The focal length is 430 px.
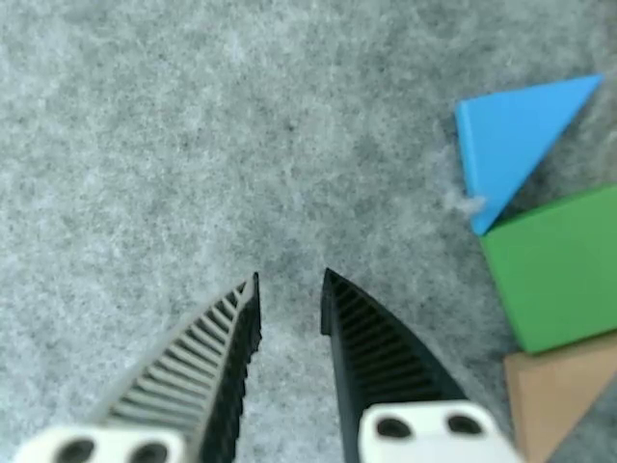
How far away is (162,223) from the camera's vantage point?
12.9 centimetres

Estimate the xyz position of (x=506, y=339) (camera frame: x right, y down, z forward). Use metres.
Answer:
(0.057, 0.030, 0.126)

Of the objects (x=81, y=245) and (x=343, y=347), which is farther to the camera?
(x=81, y=245)

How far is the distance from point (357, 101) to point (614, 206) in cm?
7.0

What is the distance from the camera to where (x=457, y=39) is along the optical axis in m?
0.114

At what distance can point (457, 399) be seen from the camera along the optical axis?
0.082 meters

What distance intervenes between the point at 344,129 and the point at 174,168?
0.164 feet

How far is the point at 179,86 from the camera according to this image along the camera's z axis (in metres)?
0.122

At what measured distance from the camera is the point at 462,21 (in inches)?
4.45

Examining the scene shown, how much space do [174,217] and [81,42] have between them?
0.055m

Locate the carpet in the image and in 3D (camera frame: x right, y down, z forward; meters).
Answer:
[145,117], at (-0.046, -0.033, 0.124)

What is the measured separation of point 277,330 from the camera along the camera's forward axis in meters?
0.131

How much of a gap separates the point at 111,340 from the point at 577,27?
0.158 m

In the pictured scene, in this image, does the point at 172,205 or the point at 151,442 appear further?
the point at 172,205

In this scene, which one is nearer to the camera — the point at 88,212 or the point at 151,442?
the point at 151,442

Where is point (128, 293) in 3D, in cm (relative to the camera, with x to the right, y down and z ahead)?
(-5.4, 1.9, 13.3)

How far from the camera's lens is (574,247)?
11.1 cm

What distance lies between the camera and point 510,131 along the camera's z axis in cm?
10.7
